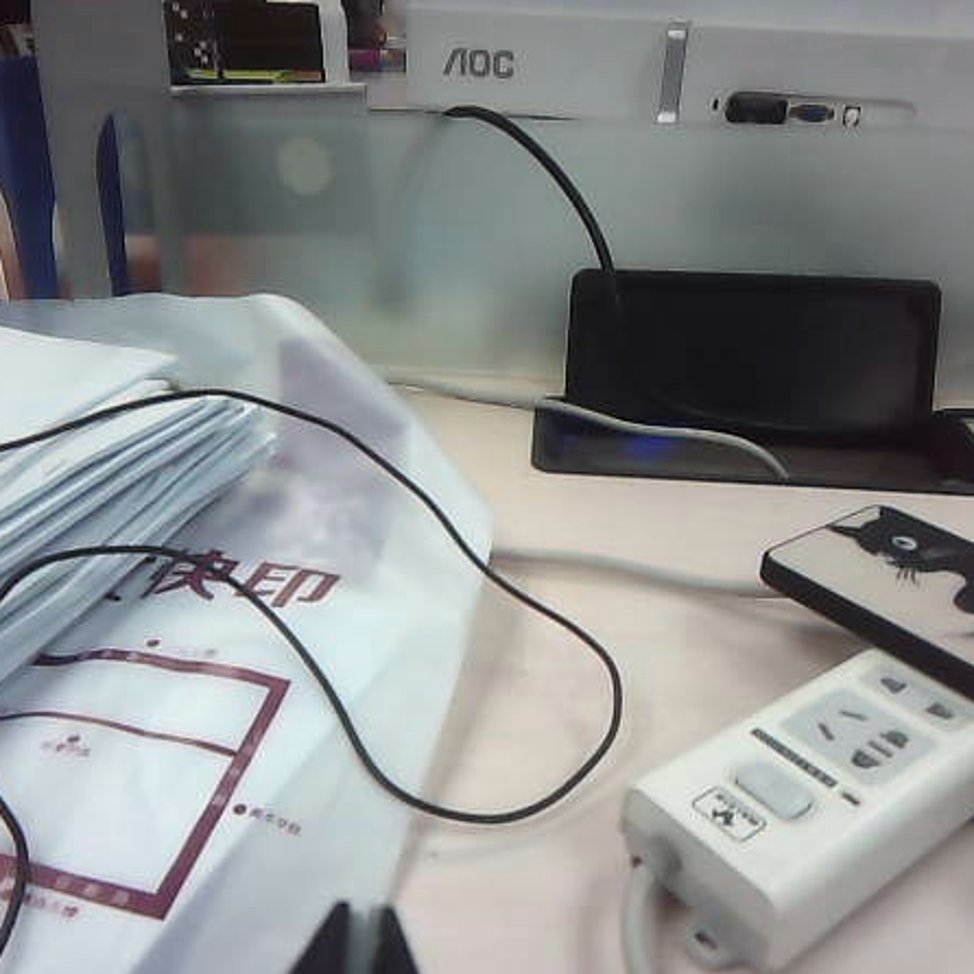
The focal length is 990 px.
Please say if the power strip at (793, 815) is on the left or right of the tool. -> Right, I think.
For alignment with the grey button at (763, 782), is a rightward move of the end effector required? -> Yes
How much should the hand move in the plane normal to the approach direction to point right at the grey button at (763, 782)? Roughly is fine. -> Go 4in right and 5in down.
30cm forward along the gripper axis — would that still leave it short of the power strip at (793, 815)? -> No
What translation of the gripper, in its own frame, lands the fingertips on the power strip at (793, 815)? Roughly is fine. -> It's 4in right, 5in down and 6in forward.
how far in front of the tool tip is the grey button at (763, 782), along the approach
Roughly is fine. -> 6in forward.
